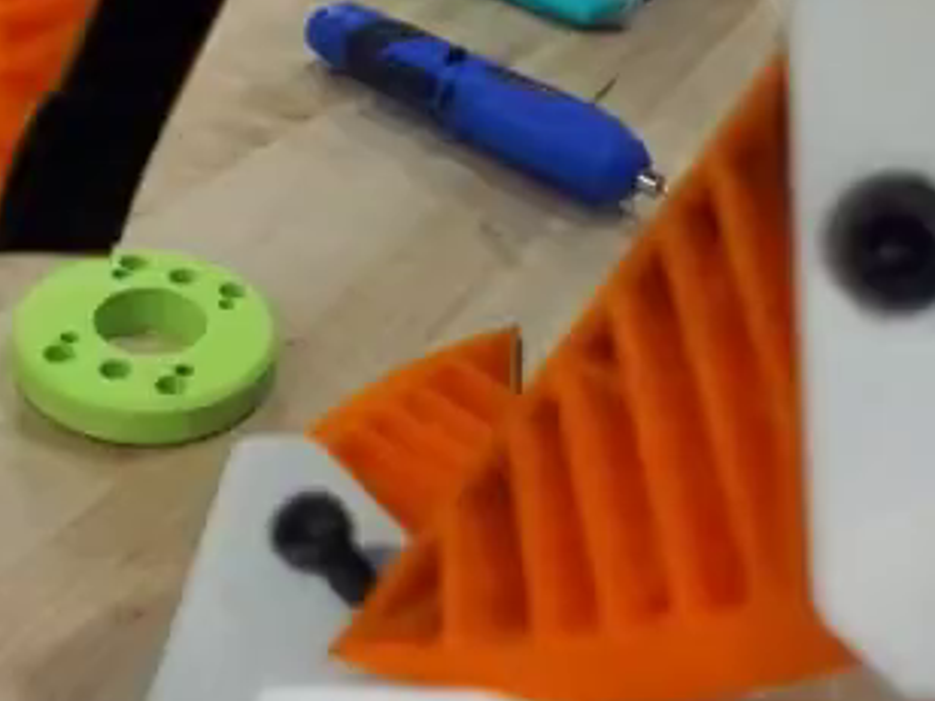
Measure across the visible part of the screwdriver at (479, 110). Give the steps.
Real span ≈ 4.3 cm
Edge pixels: (463, 143), (501, 67)
Apparent span = sqrt((501 - 463)^2 + (143 - 67)^2) = 85 px
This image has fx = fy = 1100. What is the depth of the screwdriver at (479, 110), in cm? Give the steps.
Depth = focal length * real span / apparent span = 1100 * 4.3 / 85 = 55.6 cm
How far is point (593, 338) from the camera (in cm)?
12.7
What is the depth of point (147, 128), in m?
0.18
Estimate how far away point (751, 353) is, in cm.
11.7
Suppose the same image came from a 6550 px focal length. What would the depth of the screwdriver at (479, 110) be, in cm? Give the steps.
Depth = focal length * real span / apparent span = 6550 * 4.3 / 85 = 331.4 cm
